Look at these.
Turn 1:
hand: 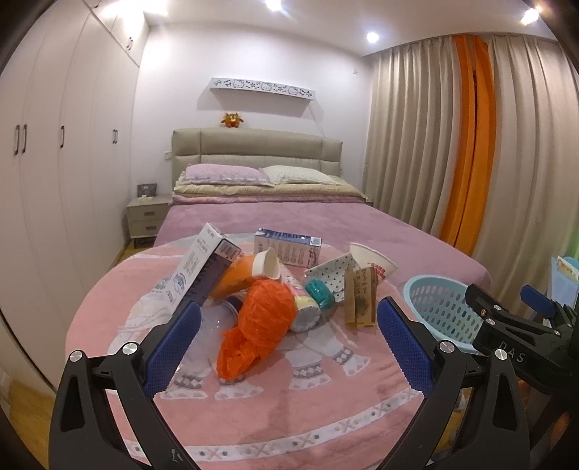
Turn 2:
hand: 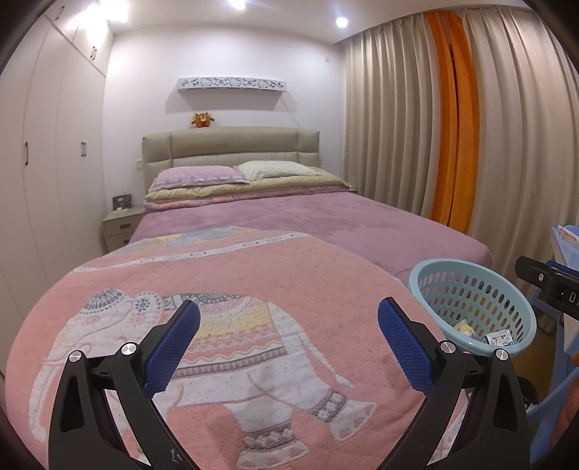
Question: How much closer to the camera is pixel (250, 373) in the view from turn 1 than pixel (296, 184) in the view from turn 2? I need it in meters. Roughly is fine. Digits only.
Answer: 1.6

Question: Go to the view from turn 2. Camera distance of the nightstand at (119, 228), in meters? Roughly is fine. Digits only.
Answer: 1.6

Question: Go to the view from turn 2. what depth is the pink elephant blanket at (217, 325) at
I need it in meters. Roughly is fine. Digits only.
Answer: 0.2

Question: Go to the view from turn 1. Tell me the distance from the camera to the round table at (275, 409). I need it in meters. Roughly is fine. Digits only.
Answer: 0.2

